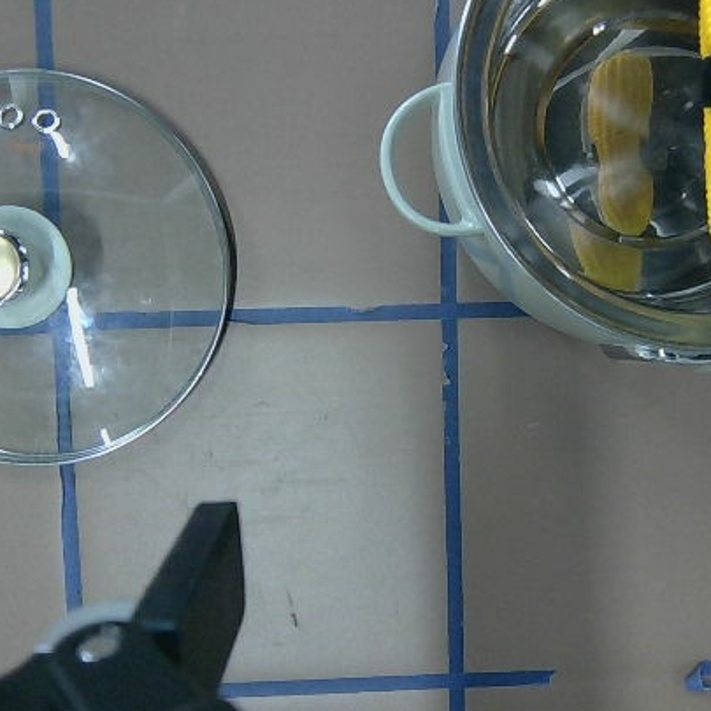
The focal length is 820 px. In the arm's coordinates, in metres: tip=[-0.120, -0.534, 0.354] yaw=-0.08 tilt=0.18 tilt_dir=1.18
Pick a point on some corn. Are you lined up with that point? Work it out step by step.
Corn: pixel (620, 88)
Spot straight below the gripper: (429, 365)
Gap right in the picture ~ 0.100 m
Gap up in the picture ~ 0.150 m
Picture right, in the arm's axes = (cos(yaw), sin(yaw)) = (cos(-0.08), sin(-0.08)) = (0.997, -0.080)
Picture up, in the arm's axes = (-sin(yaw), cos(yaw)) = (0.080, 0.997)
Move = gap right * picture right + gap up * picture up = 0.100 * (0.997, -0.080) + 0.150 * (0.080, 0.997) = (0.112, 0.142) m
Goal = tip + move = (-0.120, -0.534) + (0.112, 0.142) = (-0.008, -0.392) m
Distance to move = sqrt(0.112**2 + 0.142**2) = 0.181 m
Lined up (within 0.02 m)? 0.181 >= 0.02, so no
